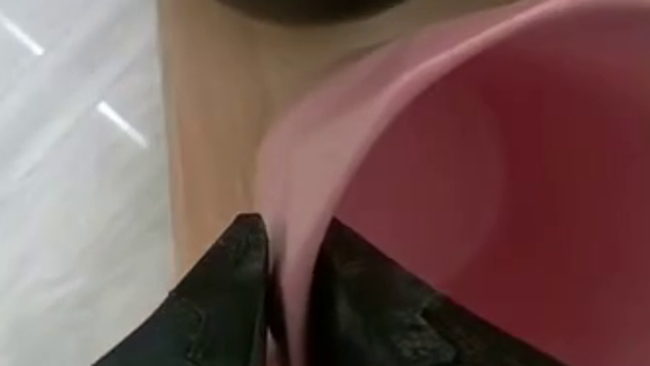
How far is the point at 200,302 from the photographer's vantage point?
0.07 metres

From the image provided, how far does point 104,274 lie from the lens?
35.2 cm

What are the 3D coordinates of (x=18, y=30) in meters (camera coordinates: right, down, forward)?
(-0.170, -0.085, 0.328)

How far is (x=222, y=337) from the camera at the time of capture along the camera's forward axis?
6.3cm

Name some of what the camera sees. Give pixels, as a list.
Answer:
- pink wall (545, 204)

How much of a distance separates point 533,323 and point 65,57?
0.926ft

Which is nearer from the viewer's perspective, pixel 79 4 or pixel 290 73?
pixel 290 73

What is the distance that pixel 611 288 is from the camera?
0.490 ft

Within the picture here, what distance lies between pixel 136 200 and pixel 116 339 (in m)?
0.08

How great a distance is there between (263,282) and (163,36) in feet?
0.48

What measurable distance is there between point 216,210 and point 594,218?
114 mm

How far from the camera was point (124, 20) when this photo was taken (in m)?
0.34

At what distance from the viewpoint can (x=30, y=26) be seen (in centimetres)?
32.9

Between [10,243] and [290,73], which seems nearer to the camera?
[290,73]

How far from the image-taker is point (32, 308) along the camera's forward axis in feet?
1.13

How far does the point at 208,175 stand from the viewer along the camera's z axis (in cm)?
21.0

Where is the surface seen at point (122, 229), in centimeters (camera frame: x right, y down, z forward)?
(-11.5, 2.7, 35.2)

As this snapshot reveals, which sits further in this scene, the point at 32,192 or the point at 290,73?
the point at 32,192
